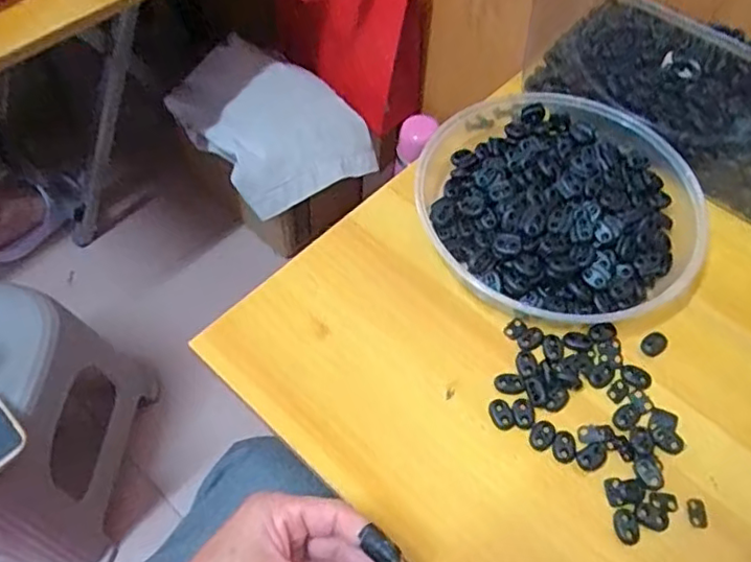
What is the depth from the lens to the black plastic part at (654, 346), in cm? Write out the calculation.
Edges: (640, 345), (667, 345)
True size parallel to the image plane ≈ 2.1 cm
Apparent size = 667 − 640 = 27 px
Focal length ≈ 640 px
Distance = focal length × true size / apparent size = 640 × 2.1 / 27 = 49.8 cm
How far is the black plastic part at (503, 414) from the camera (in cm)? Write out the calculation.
Edges: (501, 399), (501, 430)
True size parallel to the image plane ≈ 2.2 cm
Apparent size = 430 − 399 = 31 px
Distance = focal length × true size / apparent size = 640 × 2.2 / 31 = 45.4 cm
